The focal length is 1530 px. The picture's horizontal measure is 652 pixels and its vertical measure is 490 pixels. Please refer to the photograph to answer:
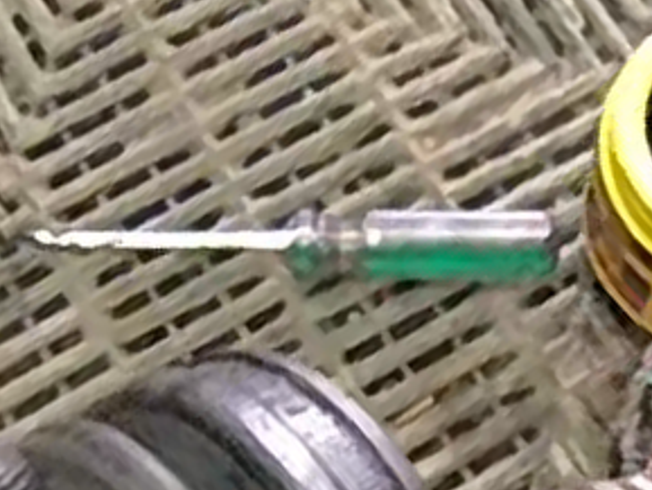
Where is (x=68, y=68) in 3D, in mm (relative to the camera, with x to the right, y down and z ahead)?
(-90, -61, 538)

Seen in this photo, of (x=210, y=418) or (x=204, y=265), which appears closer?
(x=210, y=418)

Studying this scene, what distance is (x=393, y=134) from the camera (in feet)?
1.737

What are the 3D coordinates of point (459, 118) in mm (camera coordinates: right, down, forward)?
(47, -44, 534)

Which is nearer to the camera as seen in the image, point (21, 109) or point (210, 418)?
point (210, 418)

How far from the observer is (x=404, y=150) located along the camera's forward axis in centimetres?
52.8

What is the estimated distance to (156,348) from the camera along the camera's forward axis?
50.9 centimetres

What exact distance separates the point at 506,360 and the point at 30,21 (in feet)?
0.669

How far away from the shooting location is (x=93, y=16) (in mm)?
543

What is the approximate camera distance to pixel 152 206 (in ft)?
1.721

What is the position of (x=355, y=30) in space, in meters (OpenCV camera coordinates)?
(0.010, -0.076, 0.540)

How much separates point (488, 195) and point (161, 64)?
0.404 ft

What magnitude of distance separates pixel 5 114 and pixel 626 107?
0.214 m

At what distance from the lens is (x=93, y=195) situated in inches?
20.73

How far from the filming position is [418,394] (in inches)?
19.86

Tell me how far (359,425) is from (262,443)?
0.046 ft

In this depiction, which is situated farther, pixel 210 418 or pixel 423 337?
pixel 423 337

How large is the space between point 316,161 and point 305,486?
32.9 cm

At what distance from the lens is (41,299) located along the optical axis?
1.698 ft

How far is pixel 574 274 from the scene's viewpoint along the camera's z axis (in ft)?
1.692

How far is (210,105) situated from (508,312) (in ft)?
0.413
